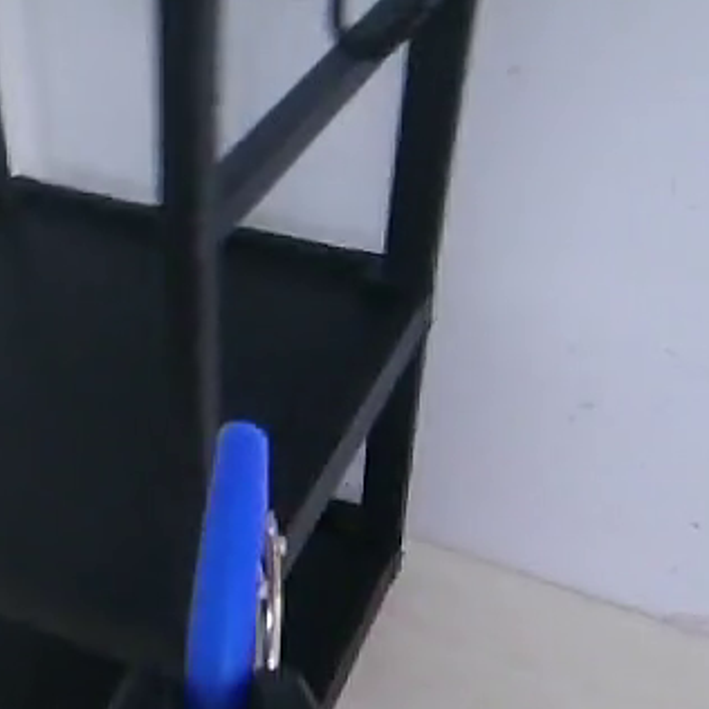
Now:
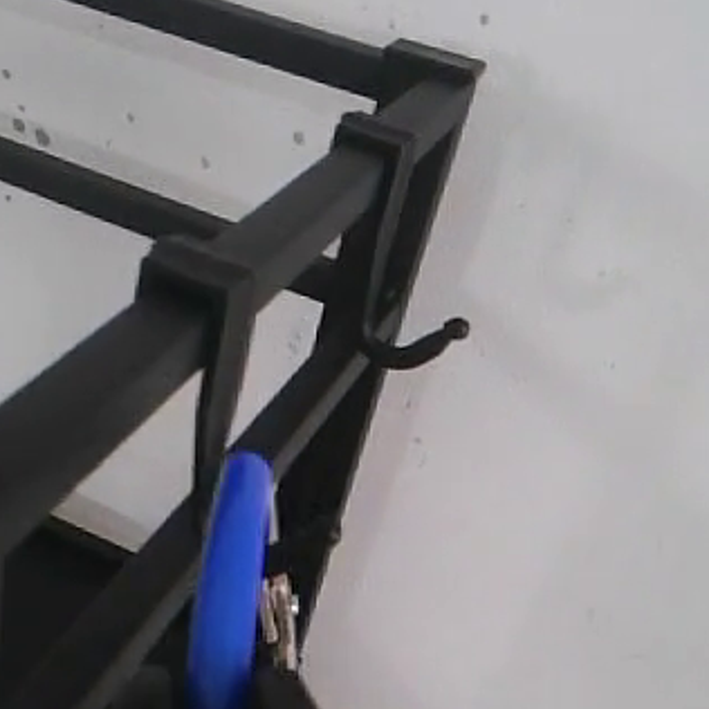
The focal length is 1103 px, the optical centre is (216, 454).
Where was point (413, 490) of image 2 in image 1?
[513, 114]
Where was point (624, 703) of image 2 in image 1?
out of view
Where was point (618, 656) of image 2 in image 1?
[706, 218]
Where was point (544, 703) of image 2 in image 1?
[650, 281]
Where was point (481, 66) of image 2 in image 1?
out of view
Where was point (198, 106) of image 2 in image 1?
out of view
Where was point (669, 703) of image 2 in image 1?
out of view
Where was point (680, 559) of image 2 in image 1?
out of view
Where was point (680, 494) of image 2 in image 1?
out of view
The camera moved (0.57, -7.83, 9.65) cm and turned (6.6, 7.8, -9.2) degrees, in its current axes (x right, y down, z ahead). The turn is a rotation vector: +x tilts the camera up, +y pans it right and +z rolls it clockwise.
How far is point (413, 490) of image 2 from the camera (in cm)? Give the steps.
Match in image 1: (513, 114)
Lens distortion: small
With the camera's turn undone = (513, 114) rotated by (-6.6, -7.8, 9.2) degrees = (389, 293)
Shift in y = 293 - 490 = -197 px
Pixels from centre = 293 - 454 = -161 px
Depth = (focal length × move down - pixels from centre × move ahead) / shift = (1103 × (-7.83) - (-161) × 9.65) / (-197) = (-8636.49 - (-1553.65)) / (-197) = -7082.84 / (-197) = 36.0 cm
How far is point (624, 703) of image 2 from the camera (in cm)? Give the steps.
Match in image 1: out of view, so can't triangulate
Depth by eye ≈ 36.5 cm
